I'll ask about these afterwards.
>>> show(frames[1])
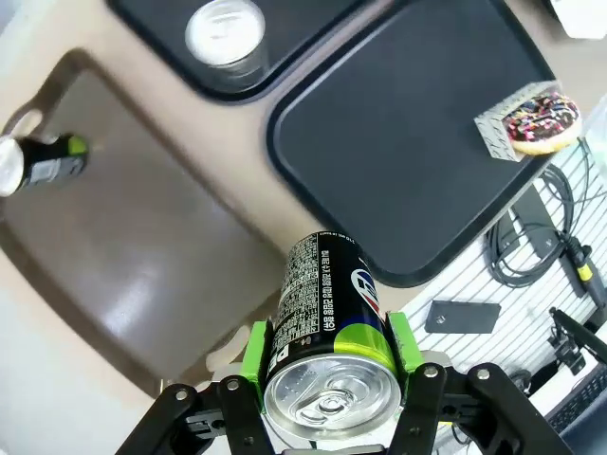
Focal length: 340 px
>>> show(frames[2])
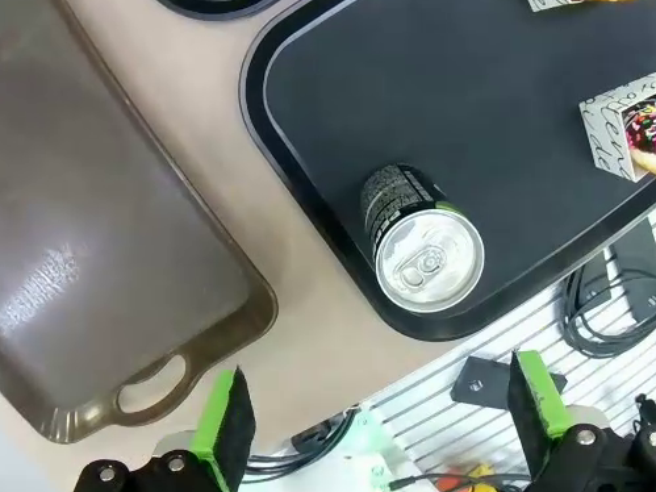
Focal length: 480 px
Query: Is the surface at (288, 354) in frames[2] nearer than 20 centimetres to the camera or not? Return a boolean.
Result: False
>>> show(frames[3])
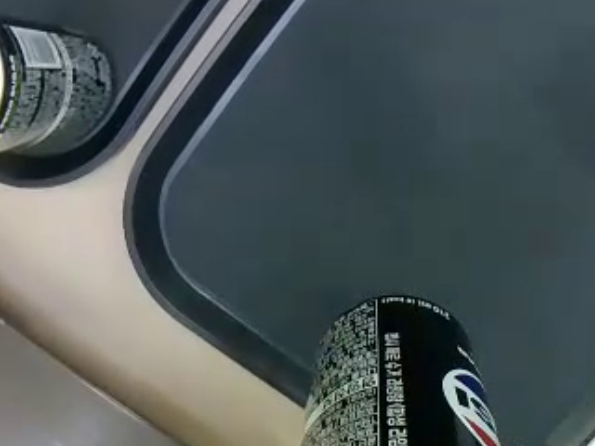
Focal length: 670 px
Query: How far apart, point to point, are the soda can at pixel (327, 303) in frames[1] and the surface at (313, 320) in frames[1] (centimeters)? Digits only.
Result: 1.2
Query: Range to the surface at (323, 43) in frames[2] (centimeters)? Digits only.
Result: 29.0
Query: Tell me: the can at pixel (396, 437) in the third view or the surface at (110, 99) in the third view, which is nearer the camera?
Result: can at pixel (396, 437) in the third view
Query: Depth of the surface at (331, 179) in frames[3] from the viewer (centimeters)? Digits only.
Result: 31.2
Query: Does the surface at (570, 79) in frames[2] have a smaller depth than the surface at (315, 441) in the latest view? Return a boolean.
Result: False
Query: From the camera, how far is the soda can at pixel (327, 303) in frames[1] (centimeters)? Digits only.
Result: 14.0
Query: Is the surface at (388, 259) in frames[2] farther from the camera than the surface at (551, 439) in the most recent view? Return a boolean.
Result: False
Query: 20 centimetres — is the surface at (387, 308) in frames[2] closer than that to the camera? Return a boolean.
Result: False
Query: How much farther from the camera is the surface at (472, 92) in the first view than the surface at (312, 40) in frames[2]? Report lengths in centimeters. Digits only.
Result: 4.7
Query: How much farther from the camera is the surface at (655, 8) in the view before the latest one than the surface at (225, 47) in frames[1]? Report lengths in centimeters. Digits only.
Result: 6.3
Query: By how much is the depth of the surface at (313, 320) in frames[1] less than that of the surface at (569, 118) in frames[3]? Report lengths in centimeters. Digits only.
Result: 16.9
